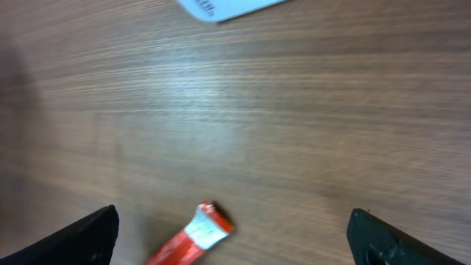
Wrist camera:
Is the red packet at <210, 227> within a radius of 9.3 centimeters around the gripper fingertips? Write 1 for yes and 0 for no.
0
